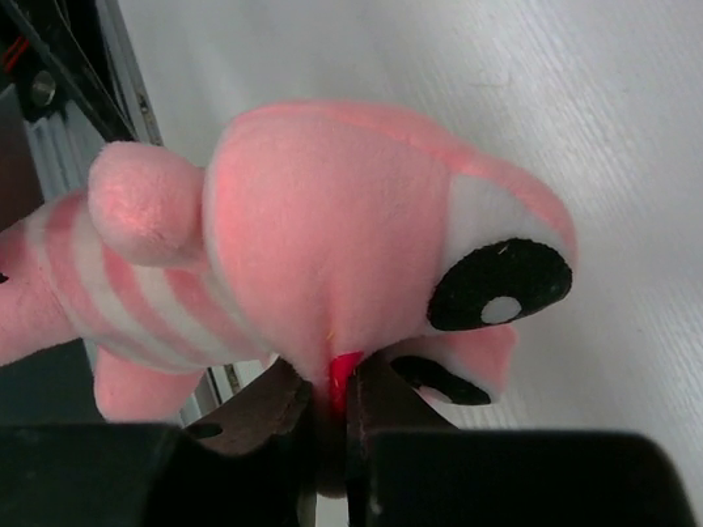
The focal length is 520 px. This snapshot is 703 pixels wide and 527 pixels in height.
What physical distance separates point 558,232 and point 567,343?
0.515 ft

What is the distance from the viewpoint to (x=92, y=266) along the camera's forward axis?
0.466ft

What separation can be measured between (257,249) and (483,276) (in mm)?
49

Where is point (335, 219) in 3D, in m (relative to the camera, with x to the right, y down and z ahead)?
(-0.003, -0.009, 0.105)

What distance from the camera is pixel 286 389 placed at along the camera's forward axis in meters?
0.093

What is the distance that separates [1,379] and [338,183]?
47.0 centimetres

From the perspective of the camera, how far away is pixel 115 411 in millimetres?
180

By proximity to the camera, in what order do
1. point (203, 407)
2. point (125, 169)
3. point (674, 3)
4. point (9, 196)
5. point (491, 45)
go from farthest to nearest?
point (9, 196) → point (203, 407) → point (491, 45) → point (674, 3) → point (125, 169)

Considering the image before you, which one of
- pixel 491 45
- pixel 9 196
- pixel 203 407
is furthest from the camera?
pixel 9 196

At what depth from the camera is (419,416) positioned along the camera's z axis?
0.259 feet

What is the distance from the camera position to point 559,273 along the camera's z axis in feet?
0.384

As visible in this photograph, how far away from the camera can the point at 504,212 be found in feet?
0.356

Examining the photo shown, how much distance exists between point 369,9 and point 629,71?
0.148 meters

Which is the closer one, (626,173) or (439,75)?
(626,173)

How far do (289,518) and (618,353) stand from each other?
22.5 cm

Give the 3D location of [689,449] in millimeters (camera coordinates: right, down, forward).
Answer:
(152, 83, 228)

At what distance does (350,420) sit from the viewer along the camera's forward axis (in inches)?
3.12

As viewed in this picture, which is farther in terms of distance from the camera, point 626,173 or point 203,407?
point 203,407

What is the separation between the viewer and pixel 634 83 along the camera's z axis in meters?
0.242

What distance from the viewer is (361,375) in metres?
0.099

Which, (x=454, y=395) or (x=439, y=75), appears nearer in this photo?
(x=454, y=395)

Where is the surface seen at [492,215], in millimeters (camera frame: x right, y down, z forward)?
(30, -10, 109)

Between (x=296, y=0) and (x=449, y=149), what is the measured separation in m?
0.263
